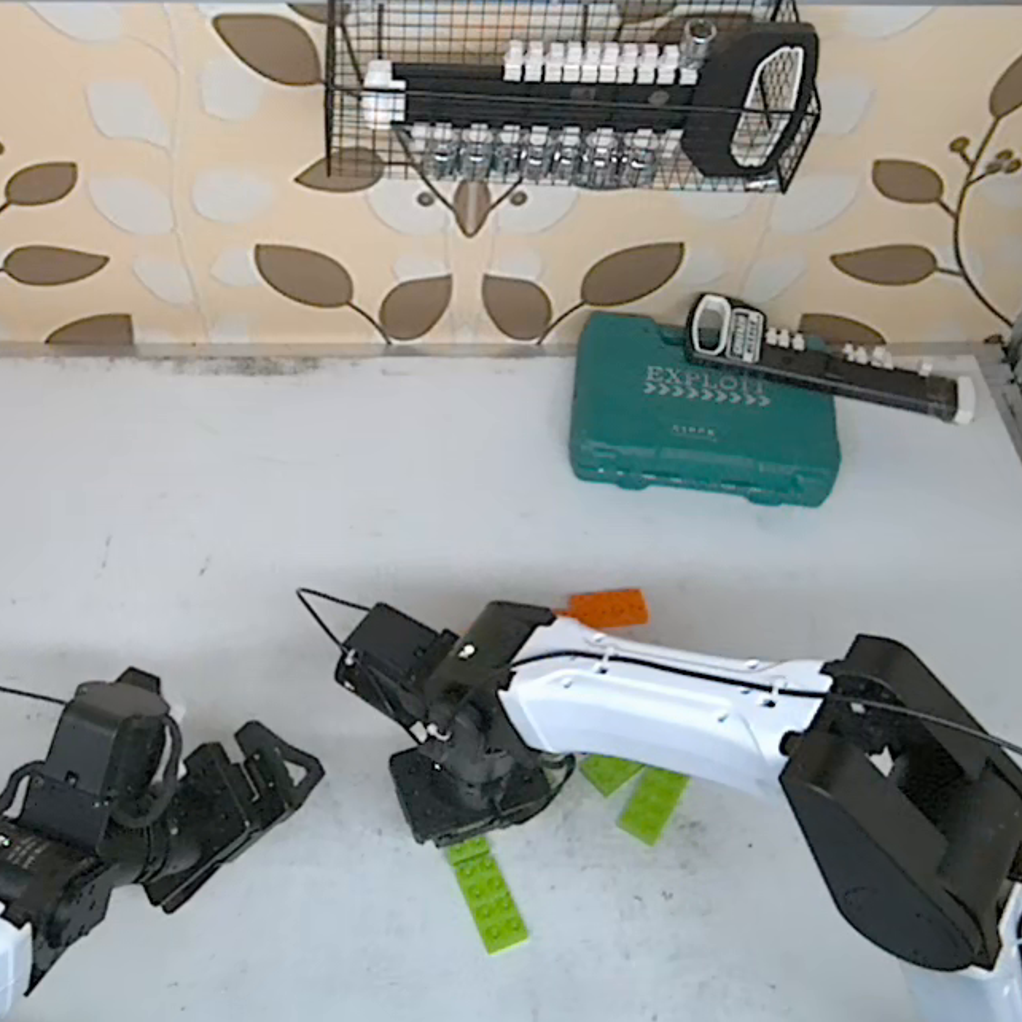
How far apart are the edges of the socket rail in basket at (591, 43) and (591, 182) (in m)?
0.104
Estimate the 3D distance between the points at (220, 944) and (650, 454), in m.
0.558
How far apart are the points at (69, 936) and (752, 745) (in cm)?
36.0
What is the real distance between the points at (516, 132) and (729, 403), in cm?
38.3
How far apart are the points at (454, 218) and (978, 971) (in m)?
0.798
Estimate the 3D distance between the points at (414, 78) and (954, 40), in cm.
48.5
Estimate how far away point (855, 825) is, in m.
0.494
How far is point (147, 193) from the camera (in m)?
1.111
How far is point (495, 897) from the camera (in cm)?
87.2
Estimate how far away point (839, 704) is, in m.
0.542
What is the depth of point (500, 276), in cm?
119.4
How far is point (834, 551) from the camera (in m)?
1.084
